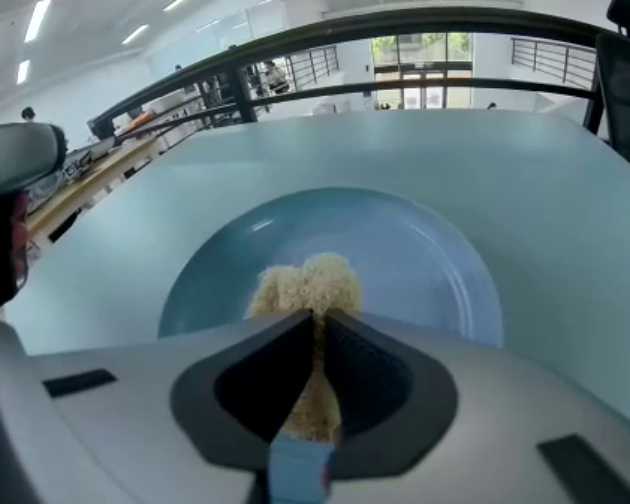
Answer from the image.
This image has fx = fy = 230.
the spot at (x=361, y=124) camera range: 45.8 centimeters.
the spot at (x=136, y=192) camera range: 45.1 centimeters.
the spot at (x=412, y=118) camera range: 43.2 centimeters.
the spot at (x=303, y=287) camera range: 12.3 centimeters.
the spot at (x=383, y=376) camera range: 7.5 centimeters.
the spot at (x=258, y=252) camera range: 23.2 centimeters.
